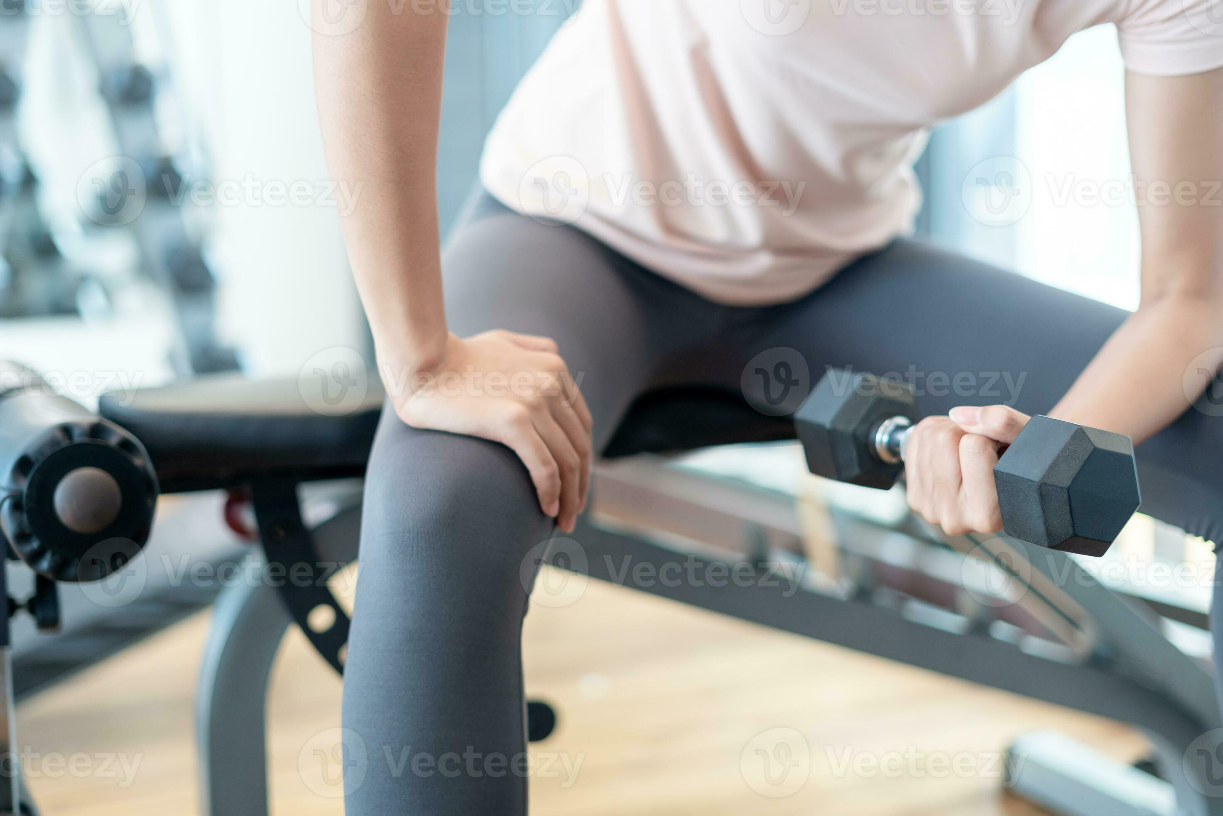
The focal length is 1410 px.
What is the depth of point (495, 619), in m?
0.98
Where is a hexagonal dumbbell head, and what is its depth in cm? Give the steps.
Position in the image: (1067, 486)
Opposite edges: (994, 473), (1140, 498)
Apparent size = sqrt((1140 - 994)^2 + (498 - 473)^2) = 148 px
Actual size: about 9.5 cm
Depth = focal length * actual size / apparent size = 1410 * 9.5 / 148 = 90.5 cm
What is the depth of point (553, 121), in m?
1.33
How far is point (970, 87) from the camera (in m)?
1.19
